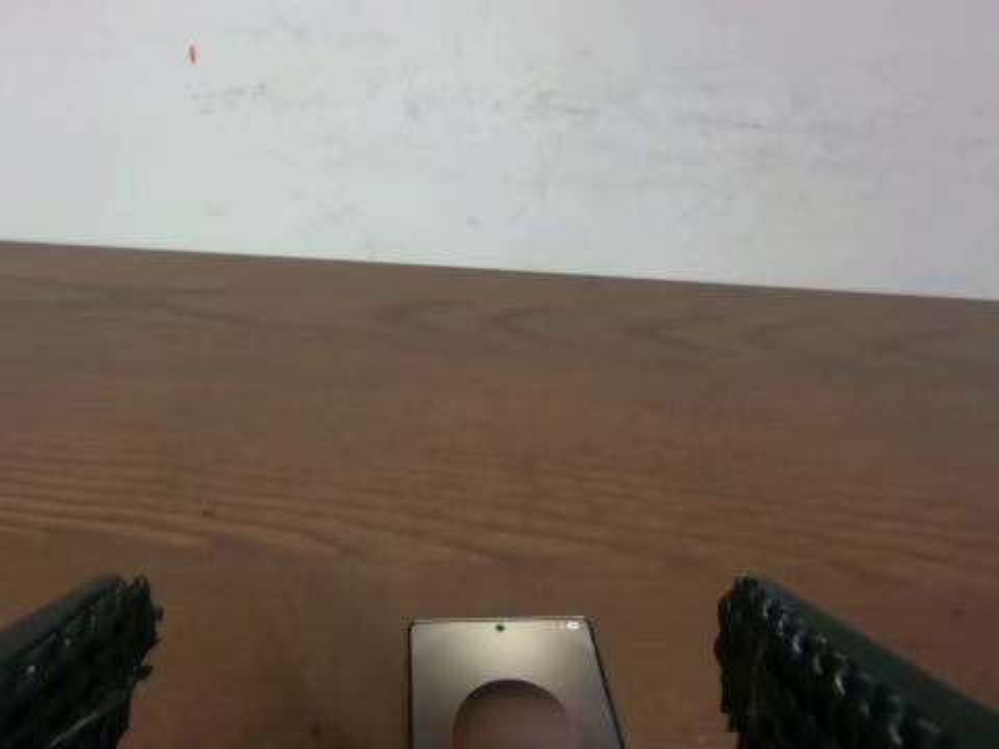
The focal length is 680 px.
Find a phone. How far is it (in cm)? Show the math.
Position in the image: (508, 687)
Endpoints: (408, 683), (606, 683)
Size in the image = 606 - 408 = 198 px
Real size ≈ 7.6 cm
Distance from the camera = focal length × real size / size in the image = 680 × 7.6 / 198 = 26.1 cm
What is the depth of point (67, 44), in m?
0.523
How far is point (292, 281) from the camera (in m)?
0.570
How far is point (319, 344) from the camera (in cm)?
48.4
